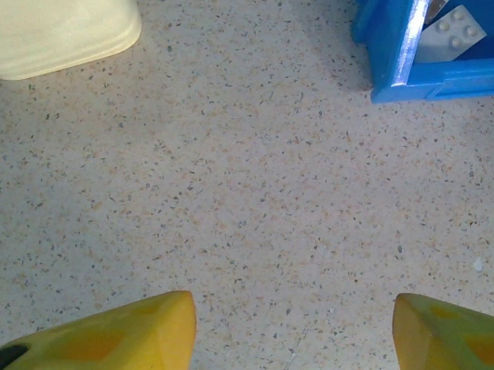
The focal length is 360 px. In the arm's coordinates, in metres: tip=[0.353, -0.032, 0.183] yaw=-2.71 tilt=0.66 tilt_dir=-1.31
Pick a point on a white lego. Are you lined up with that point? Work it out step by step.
White lego: pixel (457, 32)
Spot straight below the gripper: (263, 270)
Offset right in the image: about 0.145 m
Offset up in the image: about 0.179 m
Image right, in the arm's axes = (cos(yaw), sin(yaw)) = (cos(-2.71), sin(-2.71)) = (-0.908, -0.418)
Image up, in the arm's axes = (-sin(yaw), cos(yaw)) = (0.418, -0.908)
Move = offset right * image right + offset up * image up = 0.145 * (-0.908, -0.418) + 0.179 * (0.418, -0.908) = (-0.057, -0.223) m
New position = tip + move = (0.353, -0.032) + (-0.057, -0.223) = (0.296, -0.255) m
Length of the move = sqrt((-0.057)^2 + (-0.223)^2) = 0.230 m
Lined up (within 0.02 m)? 0.230 >= 0.02, so no
